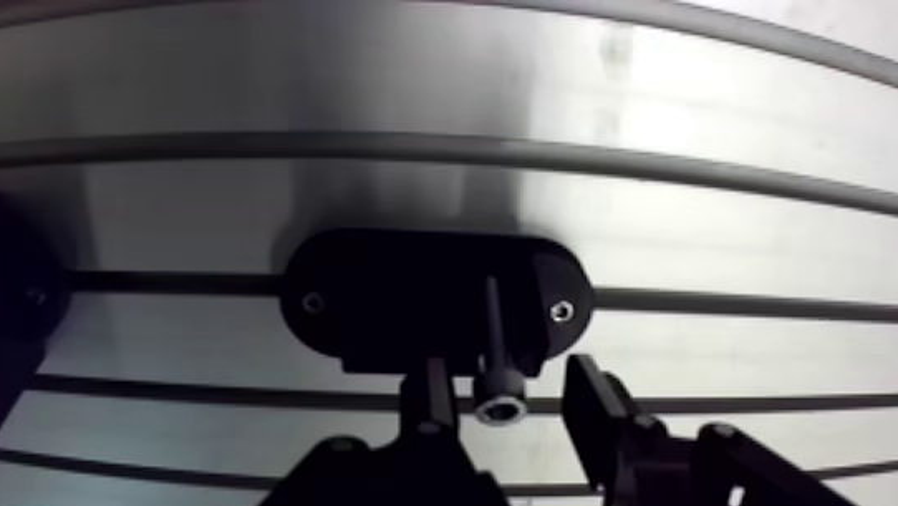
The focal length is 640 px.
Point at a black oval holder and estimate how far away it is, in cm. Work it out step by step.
Location: (376, 299)
Opposite edges: (278, 298), (595, 307)
Span in pixels = √((595 − 278)² + (307 − 298)²) = 317 px
Real span ≈ 10.5 cm
Depth = focal length × real span ÷ span in pixels = 640 × 10.5 ÷ 317 = 21.2 cm
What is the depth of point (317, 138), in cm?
19.2
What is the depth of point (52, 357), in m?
0.233
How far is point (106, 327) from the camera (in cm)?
22.5
